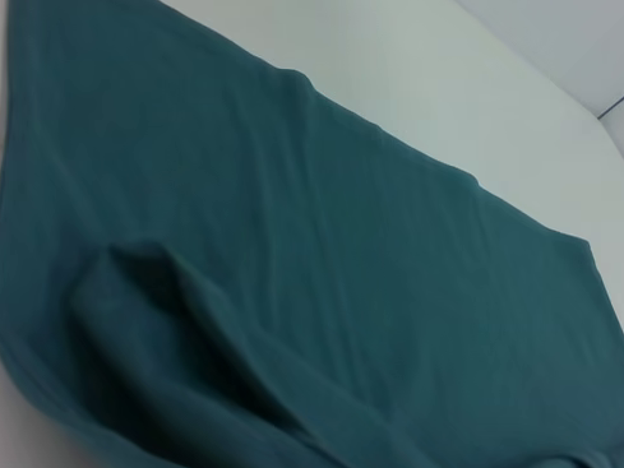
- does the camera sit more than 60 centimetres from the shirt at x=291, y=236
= No.
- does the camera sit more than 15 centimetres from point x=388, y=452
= Yes.
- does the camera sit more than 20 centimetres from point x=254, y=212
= Yes.
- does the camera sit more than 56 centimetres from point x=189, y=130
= No.
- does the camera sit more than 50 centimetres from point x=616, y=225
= Yes.
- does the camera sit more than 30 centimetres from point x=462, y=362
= Yes.
